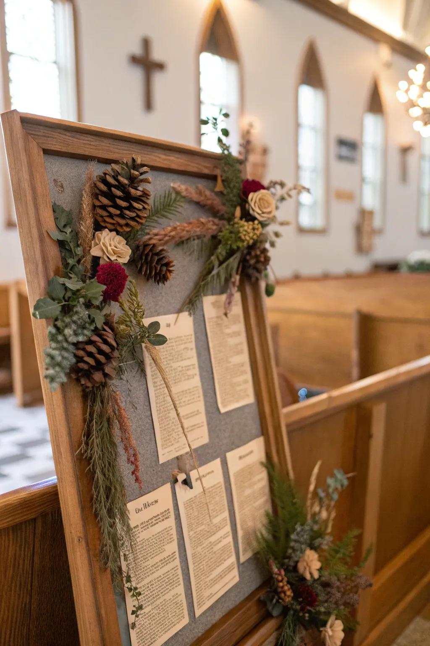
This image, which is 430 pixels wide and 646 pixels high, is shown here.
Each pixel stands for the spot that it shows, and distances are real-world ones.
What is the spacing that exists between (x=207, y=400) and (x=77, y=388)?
15.5 inches

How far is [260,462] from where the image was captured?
1384mm

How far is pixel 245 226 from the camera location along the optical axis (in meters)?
1.29

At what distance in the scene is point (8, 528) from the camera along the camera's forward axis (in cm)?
99

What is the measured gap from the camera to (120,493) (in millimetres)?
943

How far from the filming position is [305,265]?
816cm

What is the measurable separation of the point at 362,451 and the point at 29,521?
1.19m

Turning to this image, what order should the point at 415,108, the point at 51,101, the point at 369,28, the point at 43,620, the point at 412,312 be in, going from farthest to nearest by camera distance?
the point at 369,28 > the point at 51,101 > the point at 412,312 > the point at 415,108 > the point at 43,620

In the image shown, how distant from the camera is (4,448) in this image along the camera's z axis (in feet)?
10.0

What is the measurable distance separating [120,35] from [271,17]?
2.52 metres

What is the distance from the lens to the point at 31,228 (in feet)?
2.89

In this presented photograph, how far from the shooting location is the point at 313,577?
1332 millimetres

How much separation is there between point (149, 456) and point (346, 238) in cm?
836

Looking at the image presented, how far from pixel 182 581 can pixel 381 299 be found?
3.19 metres

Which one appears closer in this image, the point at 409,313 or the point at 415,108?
the point at 415,108

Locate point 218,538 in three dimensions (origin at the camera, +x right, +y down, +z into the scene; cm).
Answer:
(1, 46, 123)

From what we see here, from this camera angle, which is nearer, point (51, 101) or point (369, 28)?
point (51, 101)

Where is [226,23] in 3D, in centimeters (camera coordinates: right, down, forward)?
(13, -340, 655)

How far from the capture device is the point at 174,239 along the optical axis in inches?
45.0

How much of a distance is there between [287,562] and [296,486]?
21 cm

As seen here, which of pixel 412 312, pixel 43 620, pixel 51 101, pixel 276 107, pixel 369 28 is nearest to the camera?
pixel 43 620

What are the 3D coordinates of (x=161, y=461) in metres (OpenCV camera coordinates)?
(-0.10, 0.27, 1.11)

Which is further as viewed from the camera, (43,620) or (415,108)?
(415,108)
